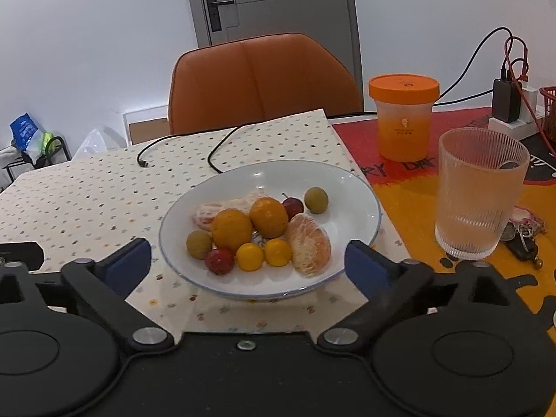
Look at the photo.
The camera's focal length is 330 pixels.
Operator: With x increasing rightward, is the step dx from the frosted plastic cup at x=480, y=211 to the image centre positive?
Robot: No.
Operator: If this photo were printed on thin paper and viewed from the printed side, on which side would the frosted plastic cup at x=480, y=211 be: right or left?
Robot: Right.
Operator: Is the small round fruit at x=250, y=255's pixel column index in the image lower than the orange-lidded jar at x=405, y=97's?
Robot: Yes.
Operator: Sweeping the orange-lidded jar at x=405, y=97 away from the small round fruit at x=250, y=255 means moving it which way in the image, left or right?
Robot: Right.
